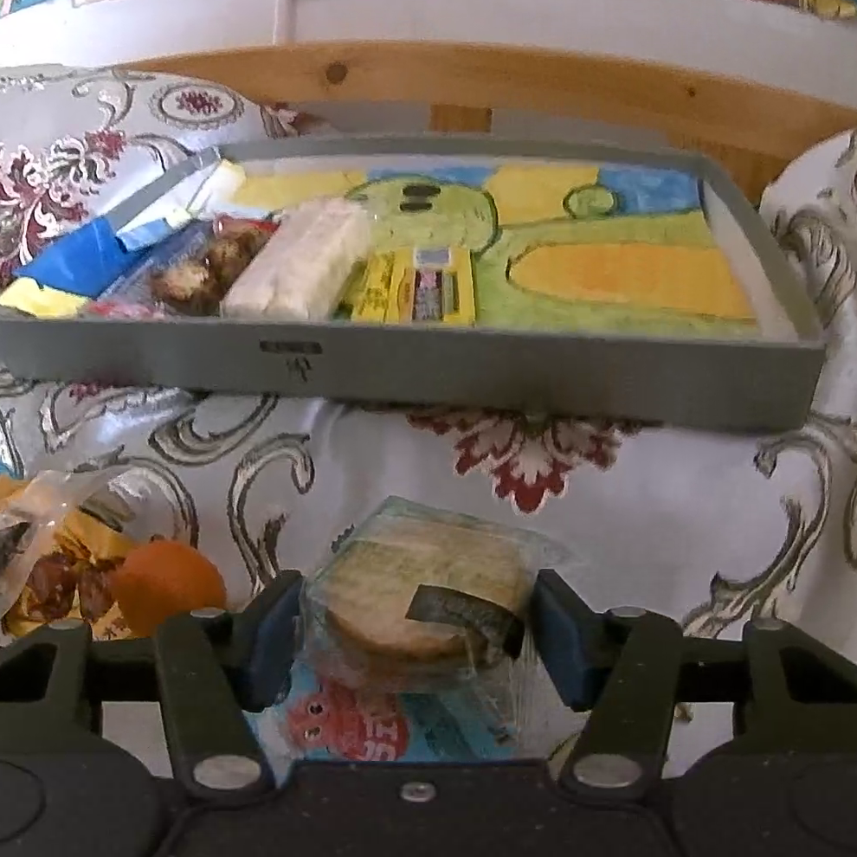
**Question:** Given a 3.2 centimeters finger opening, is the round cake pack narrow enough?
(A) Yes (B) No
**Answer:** B

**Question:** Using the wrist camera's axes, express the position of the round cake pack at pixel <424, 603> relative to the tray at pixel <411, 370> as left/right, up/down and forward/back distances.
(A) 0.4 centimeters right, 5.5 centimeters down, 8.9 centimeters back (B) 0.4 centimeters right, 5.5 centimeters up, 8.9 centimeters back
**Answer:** A

